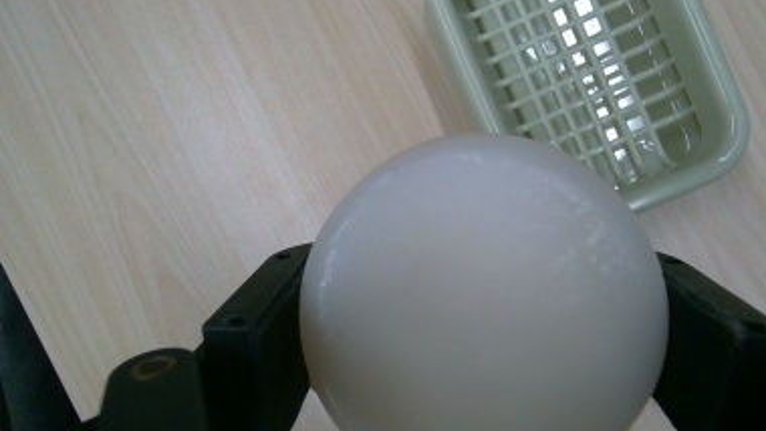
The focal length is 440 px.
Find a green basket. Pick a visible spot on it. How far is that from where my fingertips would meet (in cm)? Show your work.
Where the fingertips would meet: pixel (461, 262), depth ~ 11.2 cm
Green basket: pixel (706, 148), depth ~ 15.4 cm
Forward = object depth - fingertip depth = 15.4 - 11.2 = 4.2 cm
Right of the fingertips ~ 9.0 cm
Down from the fingertips ~ -3.8 cm
Straight-line distance = sqrt(forward**2 + right**2 + down**2) = sqrt(4.2**2 + 9.0**2 + (-3.8)**2) = 10.6 cm
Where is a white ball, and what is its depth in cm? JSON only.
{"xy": [484, 303], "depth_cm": 7.1}
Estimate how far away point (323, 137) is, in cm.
19.3
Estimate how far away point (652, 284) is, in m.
0.075
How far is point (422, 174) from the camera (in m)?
0.073
